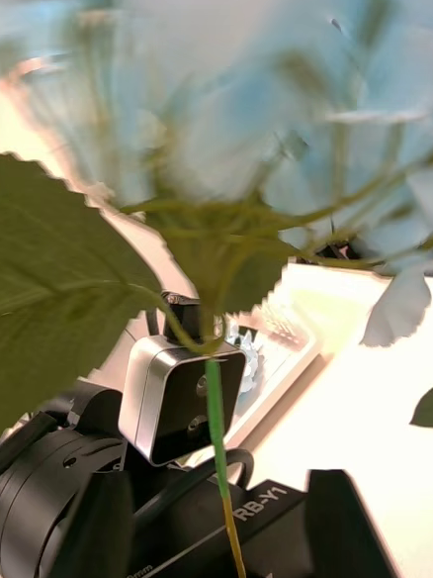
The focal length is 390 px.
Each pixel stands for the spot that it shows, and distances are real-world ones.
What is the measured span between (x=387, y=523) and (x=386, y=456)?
0.072 m

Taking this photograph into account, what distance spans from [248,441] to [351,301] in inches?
12.01

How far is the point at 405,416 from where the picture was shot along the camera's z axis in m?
0.466

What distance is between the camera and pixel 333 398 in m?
0.567

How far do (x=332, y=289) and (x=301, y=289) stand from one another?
100 mm

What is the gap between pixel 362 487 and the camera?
17.31 inches

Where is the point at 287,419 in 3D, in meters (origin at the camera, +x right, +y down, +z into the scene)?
(0.109, 0.202, 0.603)

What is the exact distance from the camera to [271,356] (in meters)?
0.750

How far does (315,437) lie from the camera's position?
0.536m

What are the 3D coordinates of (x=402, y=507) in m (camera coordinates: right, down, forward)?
(0.190, 0.222, 0.395)

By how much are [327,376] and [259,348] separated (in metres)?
0.207

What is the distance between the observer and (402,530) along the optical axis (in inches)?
14.92

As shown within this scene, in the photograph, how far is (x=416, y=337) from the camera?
0.540 meters

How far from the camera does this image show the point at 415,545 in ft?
1.191

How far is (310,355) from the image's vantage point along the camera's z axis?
63.0 cm

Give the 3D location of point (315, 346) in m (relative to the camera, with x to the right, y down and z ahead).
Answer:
(0.160, 0.094, 0.631)

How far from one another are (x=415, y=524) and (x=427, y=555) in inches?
1.12
